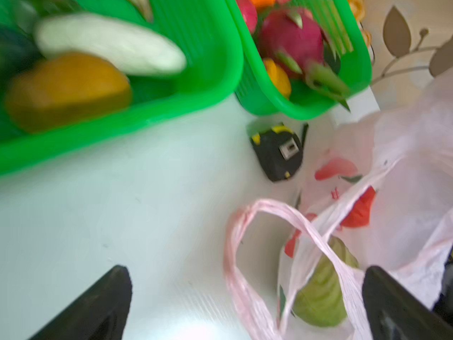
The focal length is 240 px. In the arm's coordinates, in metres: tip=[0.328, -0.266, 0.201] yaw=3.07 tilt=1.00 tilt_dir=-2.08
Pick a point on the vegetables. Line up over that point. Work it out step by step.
Vegetables: pixel (107, 42)
Spot straight below the gripper: (144, 264)
Offset right in the picture ≈ -0.072 m
Offset up in the picture ≈ 0.173 m
Picture right, in the arm's axes = (cos(yaw), sin(yaw)) = (cos(3.07), sin(3.07)) = (-0.997, 0.072)
Picture up, in the arm's axes = (-sin(yaw), cos(yaw)) = (-0.072, -0.997)
Move = offset right × picture right + offset up × picture up = -0.072 × (-0.997, 0.072) + 0.173 × (-0.072, -0.997) = (0.059, -0.178) m
Goal = tip + move = (0.328, -0.266) + (0.059, -0.178) = (0.387, -0.444) m
Distance to move = √(0.059² + (-0.178)²) = 0.188 m
Lined up before moving (within 0.02 m)? 0.188 ≥ 0.02, so no
